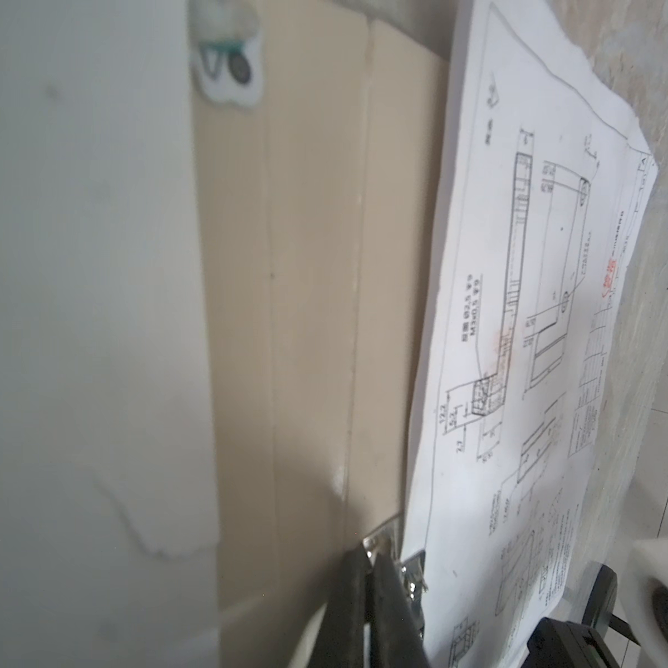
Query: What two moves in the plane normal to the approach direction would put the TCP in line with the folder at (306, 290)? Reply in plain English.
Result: The offset is 1 cm left and 7 cm up.
